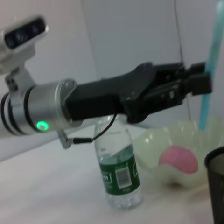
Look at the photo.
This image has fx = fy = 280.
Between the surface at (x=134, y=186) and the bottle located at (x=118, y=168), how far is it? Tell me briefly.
Around 0.042 meters.
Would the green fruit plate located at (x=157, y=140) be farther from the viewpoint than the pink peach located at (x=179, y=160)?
Yep.
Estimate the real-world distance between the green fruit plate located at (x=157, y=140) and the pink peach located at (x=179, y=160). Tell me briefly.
Looks like 0.135 meters.
